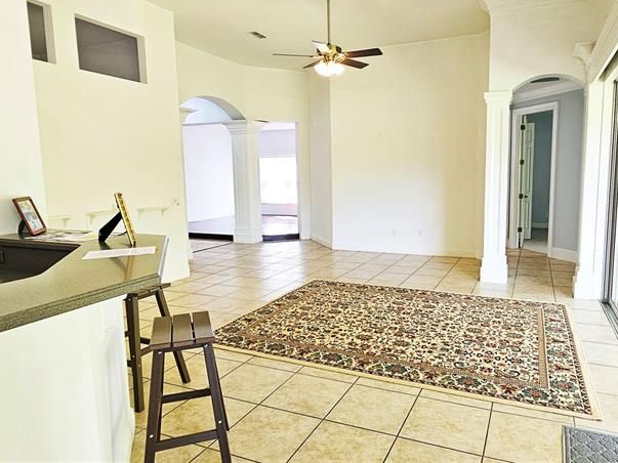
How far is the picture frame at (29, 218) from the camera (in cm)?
232.8
